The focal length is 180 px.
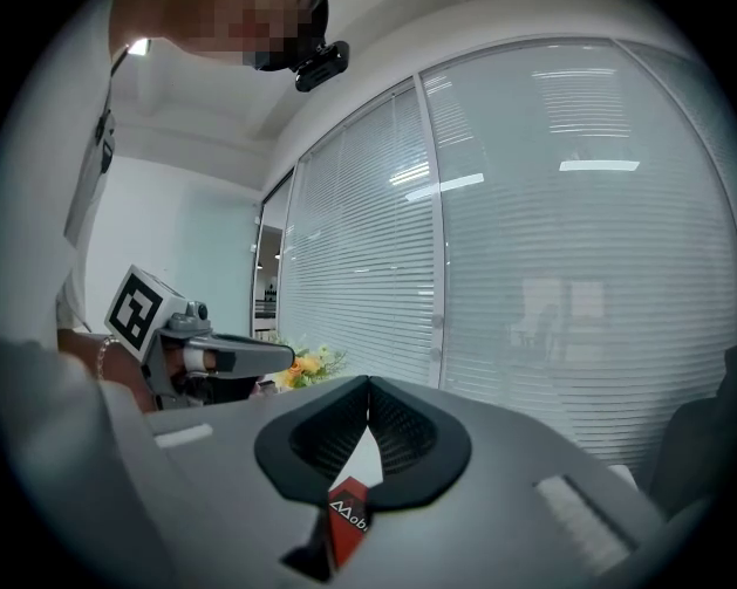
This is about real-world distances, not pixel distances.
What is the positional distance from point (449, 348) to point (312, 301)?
68.2cm

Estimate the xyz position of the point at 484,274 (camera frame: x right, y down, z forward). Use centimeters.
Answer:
(29.7, -5.0, 40.4)

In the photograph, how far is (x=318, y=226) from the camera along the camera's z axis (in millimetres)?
922

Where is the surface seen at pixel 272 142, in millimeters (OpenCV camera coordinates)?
(-1340, -2110, 1802)

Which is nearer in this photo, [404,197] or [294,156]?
[404,197]

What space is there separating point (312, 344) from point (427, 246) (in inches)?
27.57

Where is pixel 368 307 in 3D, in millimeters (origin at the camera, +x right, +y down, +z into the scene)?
(0, 47, 644)

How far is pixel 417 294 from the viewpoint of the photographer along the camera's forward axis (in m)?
0.52

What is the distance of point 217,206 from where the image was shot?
1417 millimetres

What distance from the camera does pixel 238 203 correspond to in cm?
159.3

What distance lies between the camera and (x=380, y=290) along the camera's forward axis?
0.61m

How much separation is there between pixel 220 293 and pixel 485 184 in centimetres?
217.7

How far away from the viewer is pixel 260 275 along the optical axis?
6.235 feet

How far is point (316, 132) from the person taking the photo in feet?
3.65

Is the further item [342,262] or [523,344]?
[342,262]

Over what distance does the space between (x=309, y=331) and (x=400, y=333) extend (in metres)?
0.52

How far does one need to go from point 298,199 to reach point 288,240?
322 millimetres

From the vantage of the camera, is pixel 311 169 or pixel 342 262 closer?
pixel 342 262

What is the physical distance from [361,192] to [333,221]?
8.08 inches

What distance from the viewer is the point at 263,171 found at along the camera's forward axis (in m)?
1.78

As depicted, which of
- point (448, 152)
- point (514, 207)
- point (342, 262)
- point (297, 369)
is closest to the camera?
point (297, 369)

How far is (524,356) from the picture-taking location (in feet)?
1.07

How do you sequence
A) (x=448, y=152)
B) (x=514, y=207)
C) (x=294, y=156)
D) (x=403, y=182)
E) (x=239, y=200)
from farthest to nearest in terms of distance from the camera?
1. (x=239, y=200)
2. (x=294, y=156)
3. (x=403, y=182)
4. (x=448, y=152)
5. (x=514, y=207)
